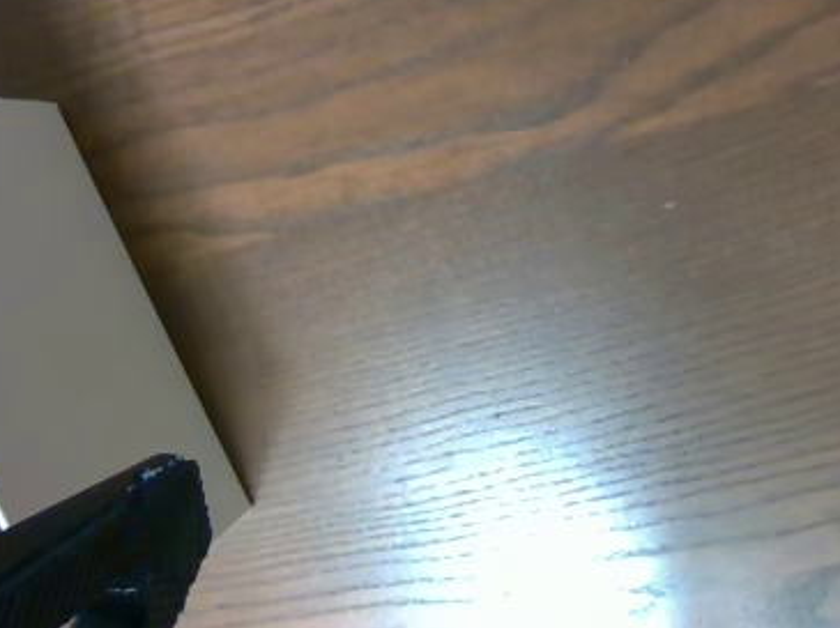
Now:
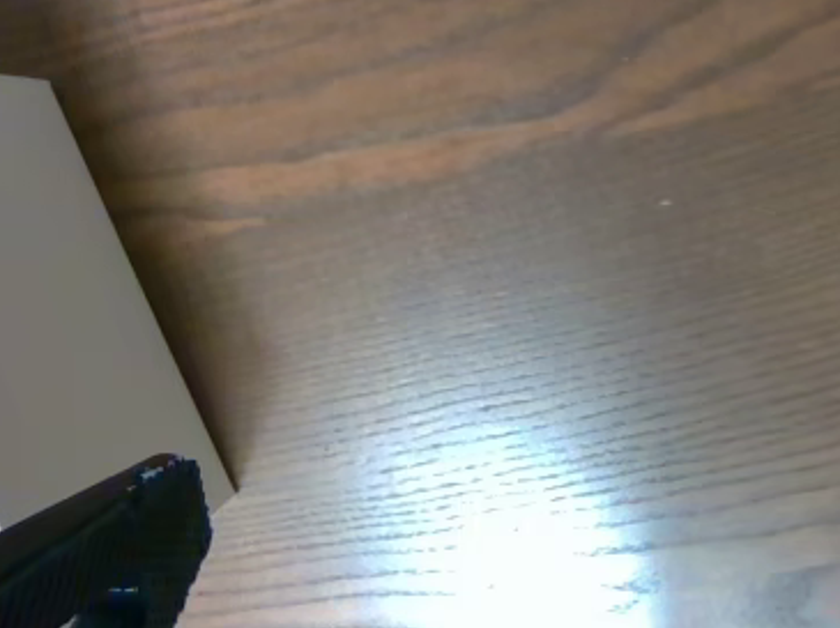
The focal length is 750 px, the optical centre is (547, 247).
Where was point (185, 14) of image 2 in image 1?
[187, 33]
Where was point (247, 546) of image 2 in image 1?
[264, 558]
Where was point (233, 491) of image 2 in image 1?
[249, 503]
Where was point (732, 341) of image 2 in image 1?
[742, 341]
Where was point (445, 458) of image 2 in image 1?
[458, 466]
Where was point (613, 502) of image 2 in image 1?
[627, 505]
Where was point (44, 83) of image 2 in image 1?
[52, 106]
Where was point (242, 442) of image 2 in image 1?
[257, 456]
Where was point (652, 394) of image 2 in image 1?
[663, 396]
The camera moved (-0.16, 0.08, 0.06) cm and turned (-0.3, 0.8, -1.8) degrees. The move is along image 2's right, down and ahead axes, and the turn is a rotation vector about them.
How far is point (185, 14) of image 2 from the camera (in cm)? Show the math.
Same point in image 1: (187, 33)
Lens distortion: small
With the camera's turn undone = (187, 33) rotated by (0.3, -0.8, 1.8) degrees = (180, 16)
Parallax in x = 180 - 185 = -5 px, too small to triangulate
Depth: about 28.9 cm
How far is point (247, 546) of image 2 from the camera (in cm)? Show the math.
Same point in image 1: (264, 558)
Lens distortion: small
With the camera's turn undone = (264, 558) rotated by (0.3, -0.8, 1.8) degrees = (243, 546)
Parallax in x = 243 - 247 = -4 px, too small to triangulate
Depth: about 31.4 cm
